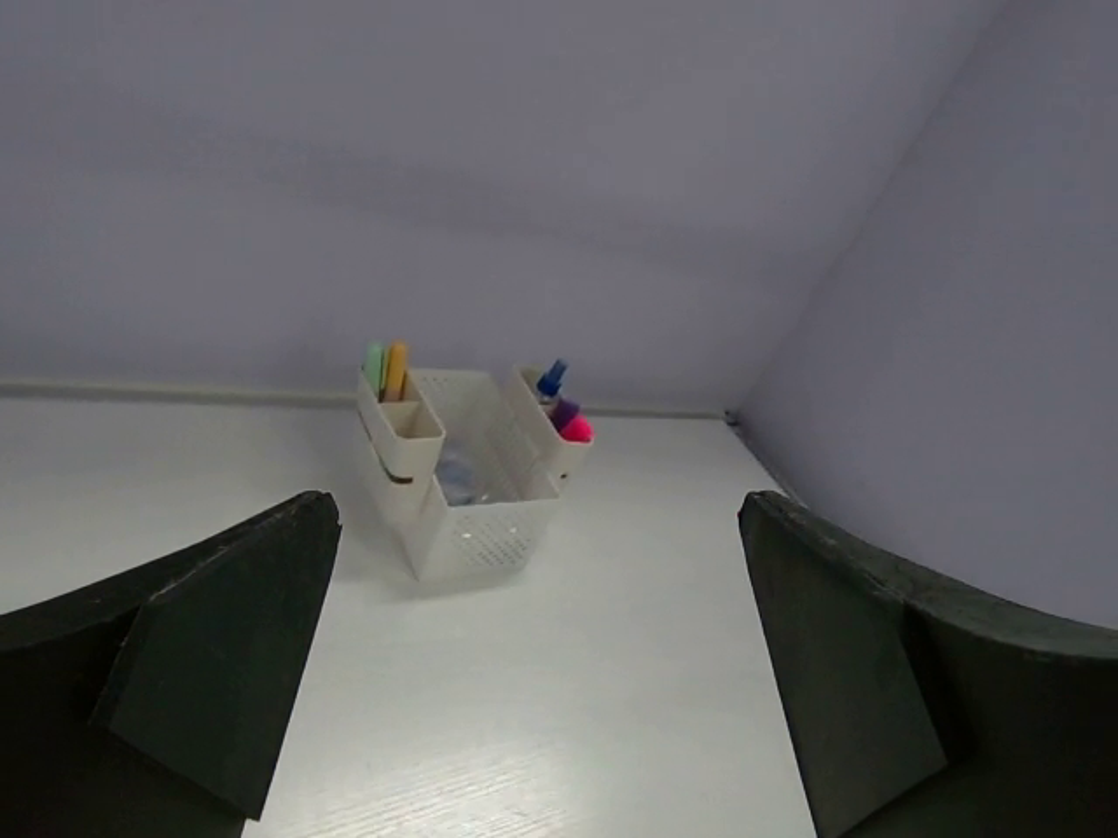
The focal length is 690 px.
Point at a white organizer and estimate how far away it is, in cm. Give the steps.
Pixel: (448, 540)
Opposite edges: (367, 480), (544, 461)
Span in pixels = √((544 - 367)² + (480 - 461)²) = 178 px
True span ≈ 16.9 cm
Distance = focal length · true span / span in pixels = 690 · 16.9 / 178 = 65.5 cm
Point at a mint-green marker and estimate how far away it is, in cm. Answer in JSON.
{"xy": [374, 357], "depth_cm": 61.6}
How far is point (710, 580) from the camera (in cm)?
78.6
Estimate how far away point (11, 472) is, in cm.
55.3
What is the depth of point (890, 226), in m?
0.940
